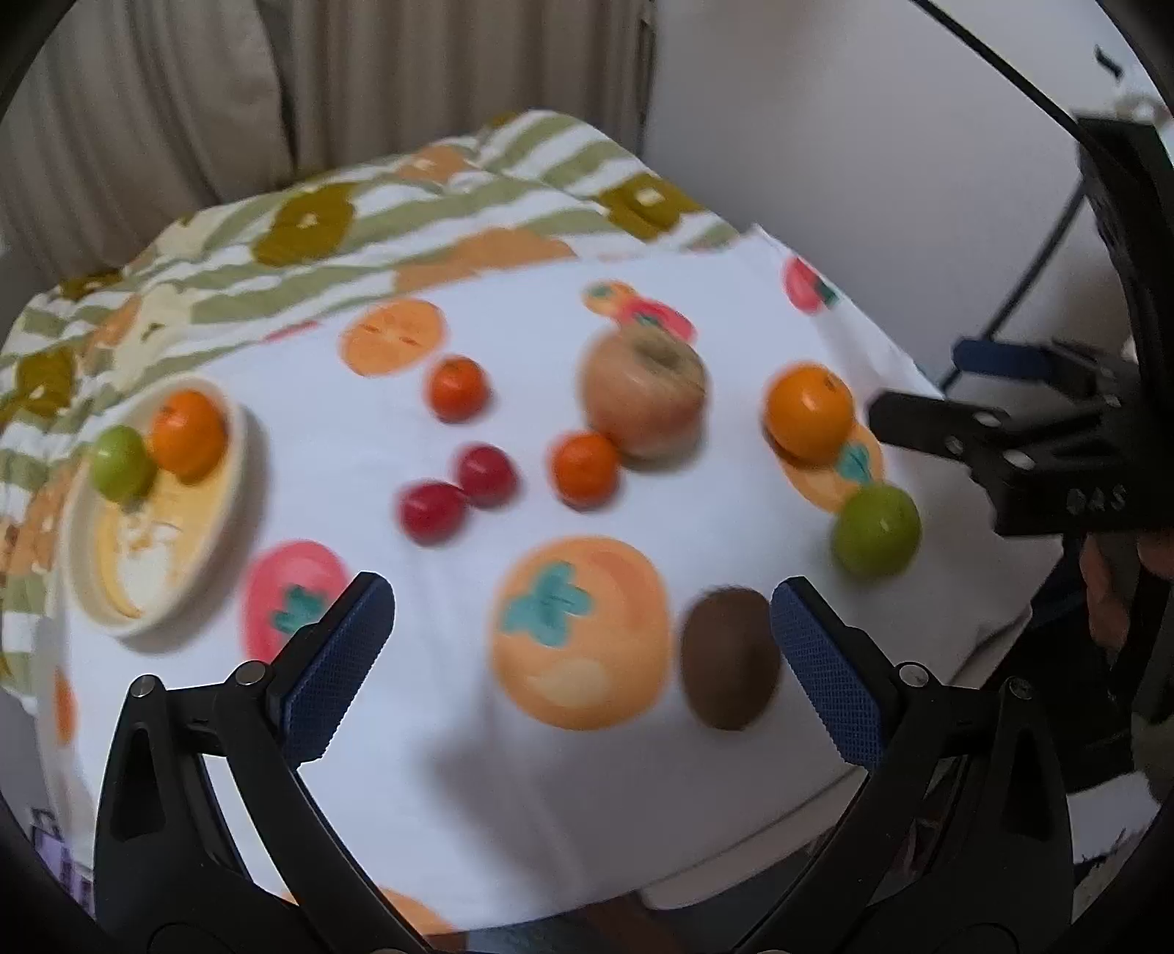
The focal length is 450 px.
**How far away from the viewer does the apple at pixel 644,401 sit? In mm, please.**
210 mm

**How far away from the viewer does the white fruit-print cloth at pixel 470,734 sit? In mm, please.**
167 mm

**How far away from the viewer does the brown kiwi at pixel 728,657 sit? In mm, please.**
162 mm

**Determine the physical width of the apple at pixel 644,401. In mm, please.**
75 mm

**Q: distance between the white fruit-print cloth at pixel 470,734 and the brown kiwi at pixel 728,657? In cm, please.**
12 cm

